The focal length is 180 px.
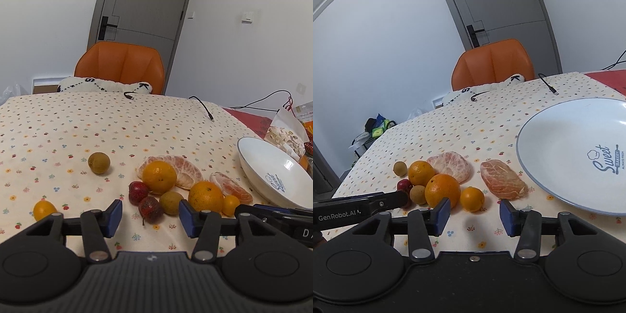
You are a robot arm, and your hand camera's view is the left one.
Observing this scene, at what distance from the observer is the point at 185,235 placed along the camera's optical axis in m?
0.172

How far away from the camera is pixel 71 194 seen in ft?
0.588

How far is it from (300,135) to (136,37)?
160.8 centimetres

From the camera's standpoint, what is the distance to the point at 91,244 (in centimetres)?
6.6

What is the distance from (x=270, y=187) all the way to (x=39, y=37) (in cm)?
179.9

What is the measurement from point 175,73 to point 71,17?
1.181m

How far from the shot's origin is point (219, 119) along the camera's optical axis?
1.731 feet

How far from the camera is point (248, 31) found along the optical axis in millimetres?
883

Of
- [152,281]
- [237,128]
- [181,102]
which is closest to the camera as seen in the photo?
[152,281]

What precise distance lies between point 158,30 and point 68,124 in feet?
5.511

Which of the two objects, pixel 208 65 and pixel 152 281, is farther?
pixel 208 65

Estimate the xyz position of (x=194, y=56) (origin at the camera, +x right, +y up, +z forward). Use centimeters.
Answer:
(35.0, 90.9, 143.1)

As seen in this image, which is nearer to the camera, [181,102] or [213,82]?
[181,102]

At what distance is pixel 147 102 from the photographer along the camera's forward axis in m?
0.491

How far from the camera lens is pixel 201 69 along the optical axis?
1371 mm

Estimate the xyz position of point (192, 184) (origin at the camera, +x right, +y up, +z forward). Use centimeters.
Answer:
(4.7, -3.7, 22.8)

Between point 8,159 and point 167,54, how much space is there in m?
1.861

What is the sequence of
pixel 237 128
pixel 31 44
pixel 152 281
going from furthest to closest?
pixel 31 44, pixel 237 128, pixel 152 281

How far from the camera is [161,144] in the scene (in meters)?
0.307

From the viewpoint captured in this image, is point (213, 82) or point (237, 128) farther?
point (213, 82)

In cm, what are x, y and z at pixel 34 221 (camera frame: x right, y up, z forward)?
(-12.0, -6.3, 13.8)

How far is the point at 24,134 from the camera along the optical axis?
24.2 cm

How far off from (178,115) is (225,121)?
17.7cm
